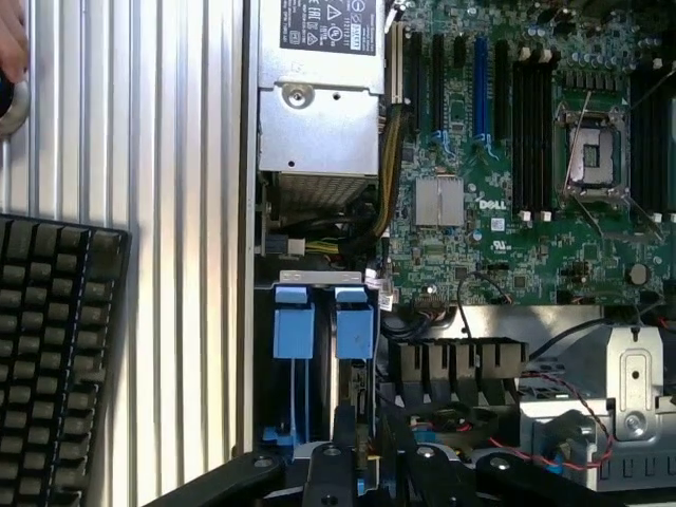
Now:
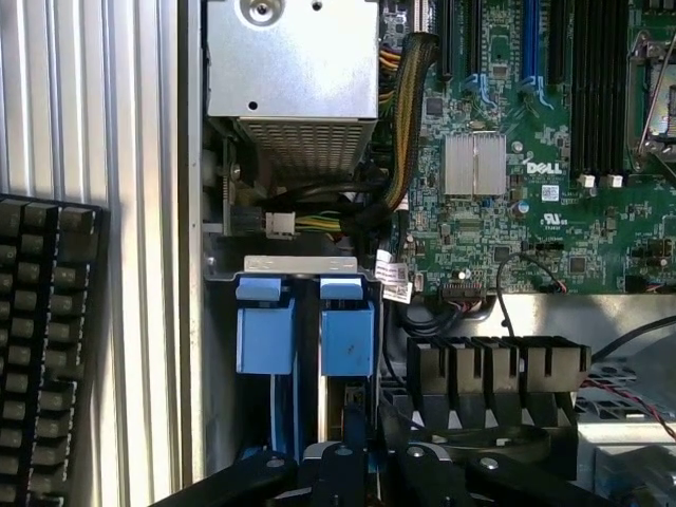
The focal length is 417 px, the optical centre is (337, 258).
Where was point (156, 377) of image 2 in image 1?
[167, 381]
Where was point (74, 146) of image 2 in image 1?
[99, 177]
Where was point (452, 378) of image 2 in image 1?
[425, 369]
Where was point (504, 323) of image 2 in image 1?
[463, 330]
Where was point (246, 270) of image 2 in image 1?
[281, 281]
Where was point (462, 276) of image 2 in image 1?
[429, 290]
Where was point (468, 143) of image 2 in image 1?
[433, 184]
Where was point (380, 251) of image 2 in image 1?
[368, 270]
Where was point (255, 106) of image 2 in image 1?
[292, 164]
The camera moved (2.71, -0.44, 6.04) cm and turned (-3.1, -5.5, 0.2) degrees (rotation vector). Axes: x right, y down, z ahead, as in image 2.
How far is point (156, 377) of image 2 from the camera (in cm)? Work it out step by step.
Same point in image 1: (167, 381)
Lens distortion: small
Corrected for the turn = (167, 381) rotated by (3.1, 5.5, -0.2) degrees = (214, 354)
Disparity in x = 214 - 156 = 58 px
Pixels from centre = 214 - 337 = -123 px
Depth = (focal length × move right - pixels from centre × move ahead) / disparity = (417 × 2.71 - (-123) × 6.04) / 58 = (1130.07 - (-742.92)) / 58 = 1872.99 / 58 = 32.3 cm
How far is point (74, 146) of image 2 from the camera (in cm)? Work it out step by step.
Same point in image 1: (99, 177)
Lens distortion: small
Corrected for the turn = (99, 177) rotated by (3.1, 5.5, -0.2) degrees = (147, 159)
Disparity in x = 147 - 74 = 73 px
Pixels from centre = 147 - 337 = -190 px
Depth = (focal length × move right - pixels from centre × move ahead) / disparity = (417 × 2.71 - (-190) × 6.04) / 73 = (1130.07 - (-1147.6)) / 73 = 2277.67 / 73 = 31.2 cm
